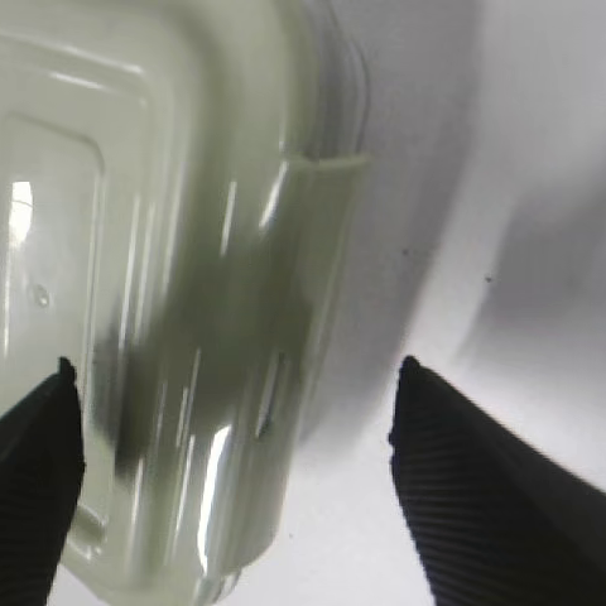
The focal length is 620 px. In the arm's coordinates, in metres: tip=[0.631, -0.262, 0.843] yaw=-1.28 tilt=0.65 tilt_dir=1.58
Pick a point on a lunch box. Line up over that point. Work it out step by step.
Lunch box: pixel (139, 291)
Going straight down, the gripper lands at: (235, 409)
Offset right in the image: about -0.014 m
Offset up in the image: about 0.025 m
Image right, in the arm's axes = (cos(yaw), sin(yaw)) = (cos(-1.28), sin(-1.28)) = (0.287, -0.958)
Image up, in the arm's axes = (-sin(yaw), cos(yaw)) = (0.958, 0.287)
Move = offset right * image right + offset up * image up = -0.014 * (0.287, -0.958) + 0.025 * (0.958, 0.287) = (0.020, 0.021) m
New position = tip + move = (0.631, -0.262) + (0.020, 0.021) = (0.651, -0.241) m
Distance to move = sqrt(0.020^2 + 0.021^2) = 0.029 m
Lined up to begin with (within 0.02 m)? 0.029 >= 0.02, so no
